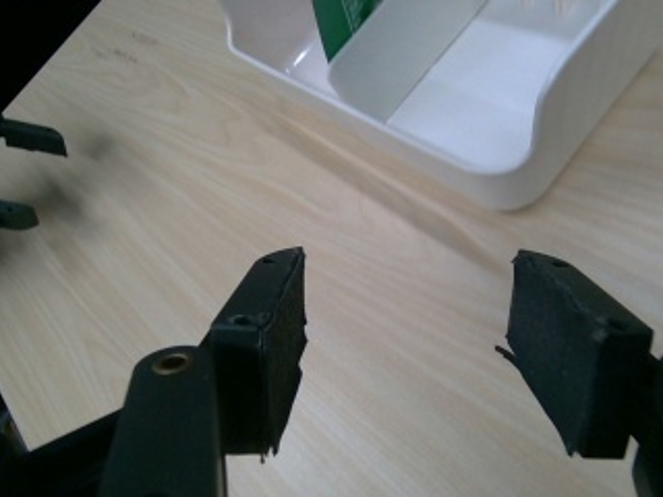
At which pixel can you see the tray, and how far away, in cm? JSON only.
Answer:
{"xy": [535, 156], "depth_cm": 18.4}

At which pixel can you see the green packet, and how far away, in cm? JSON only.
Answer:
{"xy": [340, 23], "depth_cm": 23.0}

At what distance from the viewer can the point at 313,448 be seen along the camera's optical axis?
214 millimetres

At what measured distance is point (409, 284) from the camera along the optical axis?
0.739 ft

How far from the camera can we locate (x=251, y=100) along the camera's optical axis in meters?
0.341

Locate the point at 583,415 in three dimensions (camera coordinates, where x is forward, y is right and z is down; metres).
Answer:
(0.071, 0.041, 0.028)

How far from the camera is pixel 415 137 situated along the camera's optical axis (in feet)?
0.853

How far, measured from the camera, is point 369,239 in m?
0.246

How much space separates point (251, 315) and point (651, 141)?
213 millimetres

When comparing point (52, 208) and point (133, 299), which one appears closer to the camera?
point (133, 299)

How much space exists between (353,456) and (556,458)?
0.284 feet

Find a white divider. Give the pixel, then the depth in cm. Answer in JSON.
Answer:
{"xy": [402, 48], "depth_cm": 25.9}

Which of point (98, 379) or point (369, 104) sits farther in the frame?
point (98, 379)

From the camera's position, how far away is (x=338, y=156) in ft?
0.920

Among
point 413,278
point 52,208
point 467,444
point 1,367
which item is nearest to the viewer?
point 467,444

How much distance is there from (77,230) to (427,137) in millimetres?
288

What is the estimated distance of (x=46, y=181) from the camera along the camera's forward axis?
1.400 feet

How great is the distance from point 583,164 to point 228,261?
0.207 meters

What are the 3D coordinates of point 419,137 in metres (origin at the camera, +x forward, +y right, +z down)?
(0.259, 0.052, -0.064)

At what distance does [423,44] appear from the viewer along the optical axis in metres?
0.267
